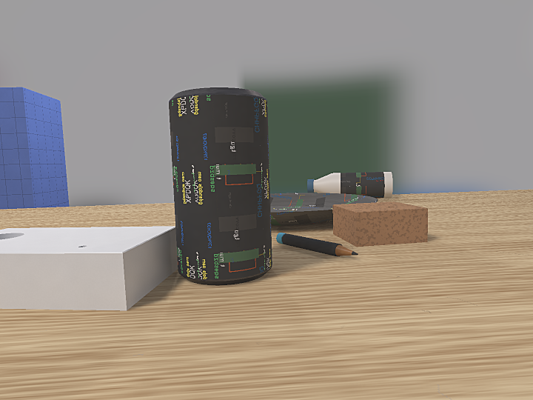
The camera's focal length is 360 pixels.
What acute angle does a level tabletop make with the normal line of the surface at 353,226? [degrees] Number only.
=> 0
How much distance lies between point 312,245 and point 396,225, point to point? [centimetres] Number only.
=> 8.2
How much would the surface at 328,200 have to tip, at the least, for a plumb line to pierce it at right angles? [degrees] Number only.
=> 25
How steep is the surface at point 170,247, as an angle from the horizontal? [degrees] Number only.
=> 90
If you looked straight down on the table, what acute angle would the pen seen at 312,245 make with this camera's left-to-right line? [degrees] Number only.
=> 51
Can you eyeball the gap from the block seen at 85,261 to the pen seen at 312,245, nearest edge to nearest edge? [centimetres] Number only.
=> 10.2
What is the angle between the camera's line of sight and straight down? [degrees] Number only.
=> 84
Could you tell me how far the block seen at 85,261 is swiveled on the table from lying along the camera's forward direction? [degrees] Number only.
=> 83
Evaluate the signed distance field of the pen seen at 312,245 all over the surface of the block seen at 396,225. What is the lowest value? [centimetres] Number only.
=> 3.1
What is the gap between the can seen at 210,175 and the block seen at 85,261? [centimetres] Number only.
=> 0.5
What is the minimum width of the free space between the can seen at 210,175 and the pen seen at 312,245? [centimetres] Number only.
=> 4.9
